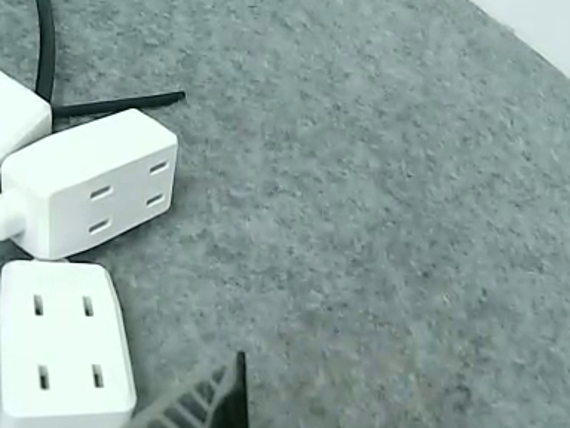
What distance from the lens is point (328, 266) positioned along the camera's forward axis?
240 millimetres

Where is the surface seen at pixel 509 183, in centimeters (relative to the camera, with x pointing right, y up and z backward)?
(11.0, 1.5, -32.3)

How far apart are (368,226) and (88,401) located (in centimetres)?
14.1

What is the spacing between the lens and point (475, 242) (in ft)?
0.939

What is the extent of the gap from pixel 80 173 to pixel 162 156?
0.086ft

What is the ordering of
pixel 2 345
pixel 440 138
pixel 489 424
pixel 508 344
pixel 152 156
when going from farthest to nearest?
pixel 440 138, pixel 508 344, pixel 489 424, pixel 152 156, pixel 2 345

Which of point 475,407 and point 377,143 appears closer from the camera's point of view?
point 475,407

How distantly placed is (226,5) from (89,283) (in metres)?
0.167

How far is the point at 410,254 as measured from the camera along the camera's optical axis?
0.263 metres

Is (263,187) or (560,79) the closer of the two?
(263,187)

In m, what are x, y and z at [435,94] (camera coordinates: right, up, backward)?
(0.075, 0.060, -0.336)

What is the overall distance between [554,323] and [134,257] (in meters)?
0.180

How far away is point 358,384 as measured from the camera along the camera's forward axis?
0.714ft

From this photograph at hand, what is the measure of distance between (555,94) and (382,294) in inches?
8.68

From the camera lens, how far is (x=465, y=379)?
0.786 feet

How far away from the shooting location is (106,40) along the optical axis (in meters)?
0.257

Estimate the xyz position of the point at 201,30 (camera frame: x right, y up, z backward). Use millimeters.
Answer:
(-34, 75, -283)

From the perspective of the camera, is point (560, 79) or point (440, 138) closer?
point (440, 138)

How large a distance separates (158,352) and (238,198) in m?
0.068

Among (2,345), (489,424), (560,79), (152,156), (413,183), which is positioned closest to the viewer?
(2,345)

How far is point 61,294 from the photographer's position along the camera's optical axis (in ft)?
0.553

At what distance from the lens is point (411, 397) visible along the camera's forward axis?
22.4 cm

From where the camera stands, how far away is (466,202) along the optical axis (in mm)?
299
